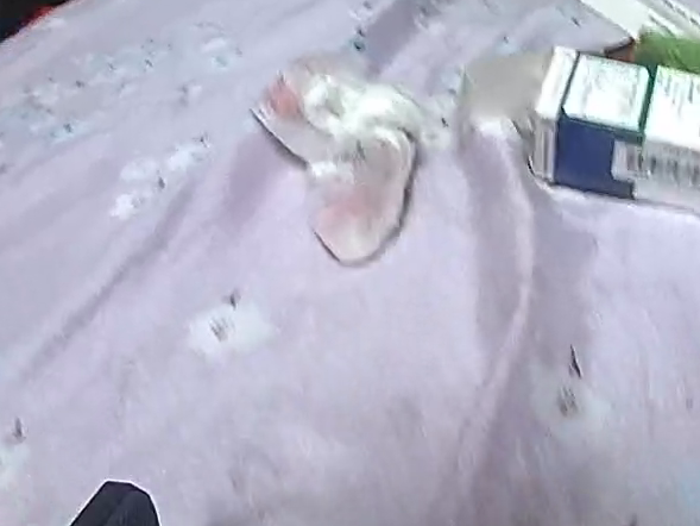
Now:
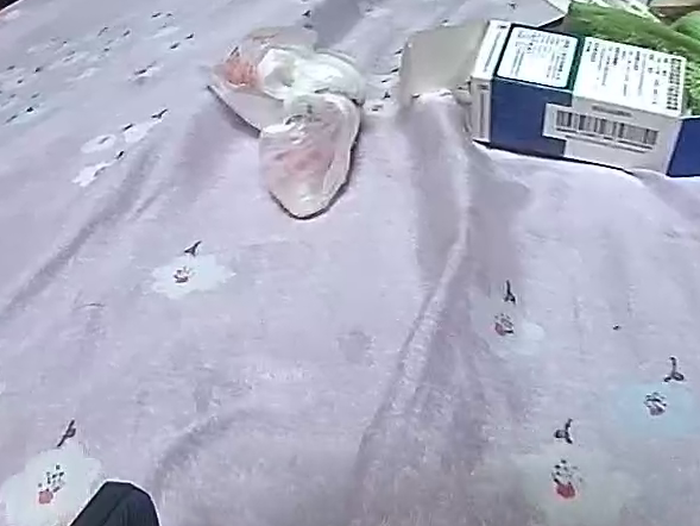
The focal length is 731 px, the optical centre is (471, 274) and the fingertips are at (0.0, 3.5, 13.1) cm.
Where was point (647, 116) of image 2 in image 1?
out of view
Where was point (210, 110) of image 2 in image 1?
[256, 138]
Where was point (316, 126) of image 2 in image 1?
[367, 167]
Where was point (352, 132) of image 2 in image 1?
[405, 170]
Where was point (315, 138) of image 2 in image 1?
[365, 179]
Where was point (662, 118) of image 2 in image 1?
out of view
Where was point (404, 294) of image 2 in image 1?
[461, 359]
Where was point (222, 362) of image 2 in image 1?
[261, 433]
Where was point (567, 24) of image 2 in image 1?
[637, 52]
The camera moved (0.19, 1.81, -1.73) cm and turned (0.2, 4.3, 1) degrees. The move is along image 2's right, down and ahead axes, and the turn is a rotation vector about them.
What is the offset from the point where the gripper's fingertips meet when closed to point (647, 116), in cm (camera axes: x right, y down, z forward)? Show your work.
Match in image 1: out of view, so can't triangulate
Depth by eye ≈ 24.6 cm
Right of the camera ≈ 6.1 cm
Down from the camera ≈ -5.5 cm
Offset = (right, down, depth) − fingertips = (6.1, -5.5, 24.6) − (0.0, 3.5, 13.1) = (6.1, -9.0, 11.5) cm
Between the fingers? no
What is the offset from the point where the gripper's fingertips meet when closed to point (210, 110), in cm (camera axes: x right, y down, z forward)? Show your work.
Match in image 1: (256, 138)
Lens distortion: too large to triangulate
Depth by eye ≈ 30.5 cm
Right of the camera ≈ -11.6 cm
Down from the camera ≈ -7.3 cm
Offset = (right, down, depth) − fingertips = (-11.6, -7.3, 30.5) − (0.0, 3.5, 13.1) = (-11.6, -10.8, 17.4) cm
Between the fingers? no
